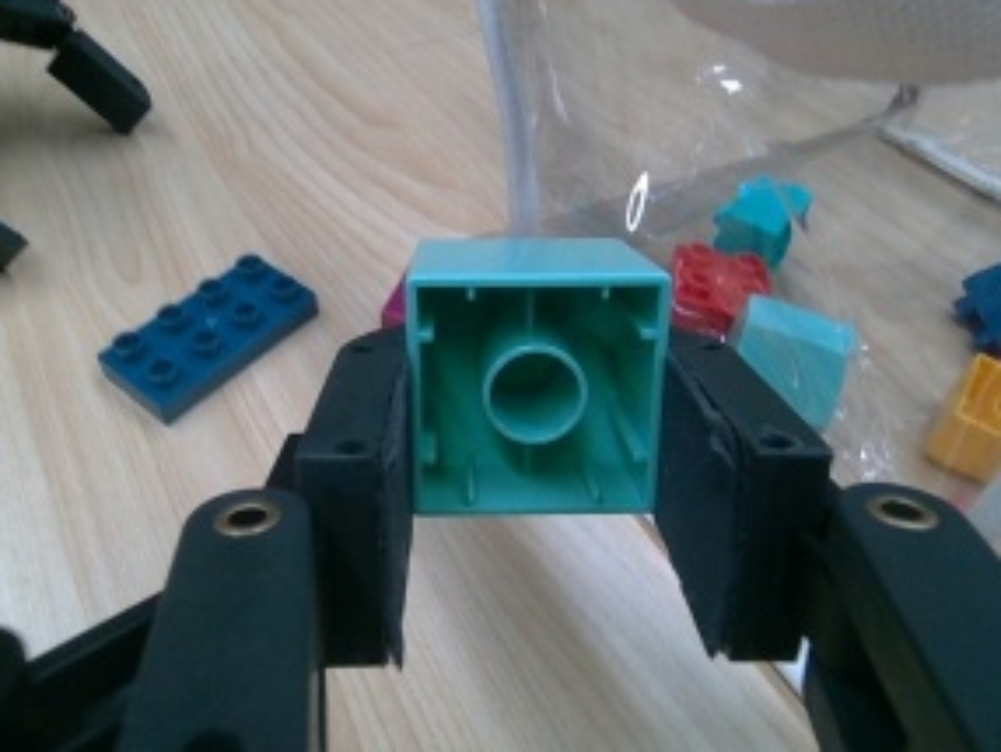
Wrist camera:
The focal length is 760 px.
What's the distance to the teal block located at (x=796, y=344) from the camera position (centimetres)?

Approximately 21.8 cm.

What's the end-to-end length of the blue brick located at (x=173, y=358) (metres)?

Approximately 0.061 m.

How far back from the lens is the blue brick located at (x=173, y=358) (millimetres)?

Approximately 231 mm.

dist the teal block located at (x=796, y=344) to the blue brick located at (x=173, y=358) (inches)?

Approximately 7.3 in.

